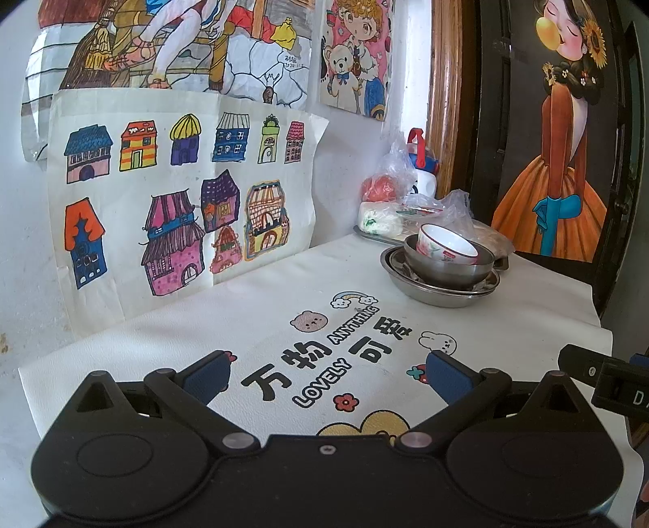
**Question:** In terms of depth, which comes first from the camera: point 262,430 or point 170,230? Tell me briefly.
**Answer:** The closer one is point 262,430.

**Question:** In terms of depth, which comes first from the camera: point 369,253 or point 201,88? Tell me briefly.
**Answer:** The closer one is point 201,88.

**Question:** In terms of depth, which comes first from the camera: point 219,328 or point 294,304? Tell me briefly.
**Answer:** The closer one is point 219,328.

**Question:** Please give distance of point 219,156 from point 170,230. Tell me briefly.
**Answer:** I'd say 10 centimetres.

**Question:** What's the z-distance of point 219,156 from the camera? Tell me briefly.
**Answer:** It's roughly 30 centimetres from the lens.

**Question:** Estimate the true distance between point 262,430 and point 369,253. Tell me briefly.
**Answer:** Best guess: 37 centimetres.

